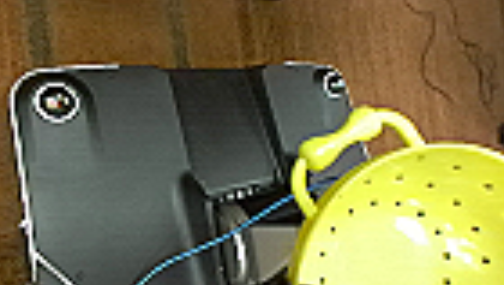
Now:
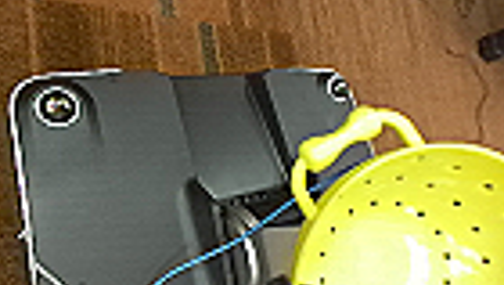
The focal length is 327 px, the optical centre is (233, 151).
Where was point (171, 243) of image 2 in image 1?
[164, 236]
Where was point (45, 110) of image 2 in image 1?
[44, 105]
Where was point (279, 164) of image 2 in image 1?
[271, 157]
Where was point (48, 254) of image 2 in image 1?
[47, 244]
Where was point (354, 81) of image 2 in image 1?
[353, 74]
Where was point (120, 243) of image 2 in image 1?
[116, 235]
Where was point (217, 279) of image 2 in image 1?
[208, 271]
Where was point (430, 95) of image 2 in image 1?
[429, 90]
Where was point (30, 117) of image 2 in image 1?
[30, 112]
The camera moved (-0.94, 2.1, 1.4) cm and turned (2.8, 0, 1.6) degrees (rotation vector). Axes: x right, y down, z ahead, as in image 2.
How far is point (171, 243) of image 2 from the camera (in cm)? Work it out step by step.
In image 1: (164, 236)
Lens distortion: small
With the camera's turn undone = (164, 236) rotated by (-2.8, 0, -1.6) degrees = (166, 255)
Disparity in y = 255 - 243 = 12 px
Pixels from centre = 255 - 151 = 104 px
Depth = (focal length × move down - pixels from centre × move ahead) / disparity = (327 × 2.1 - 104 × 1.4) / 12 = (686.7 - 145.6) / 12 = 541.1 / 12 = 45.1 cm
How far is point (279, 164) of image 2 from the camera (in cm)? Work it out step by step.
In image 1: (271, 157)
Lens distortion: small
With the camera's turn undone = (271, 157) rotated by (-2.8, 0, -1.6) degrees = (271, 172)
Disparity in x = 271 - 279 = -8 px, too small to triangulate
Estimated depth ≈ 61.4 cm
